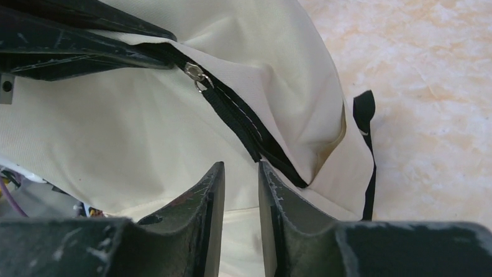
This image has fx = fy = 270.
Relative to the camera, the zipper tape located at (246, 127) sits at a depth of 15.7 cm.
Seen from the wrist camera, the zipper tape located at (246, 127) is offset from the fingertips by 0.3 cm right.
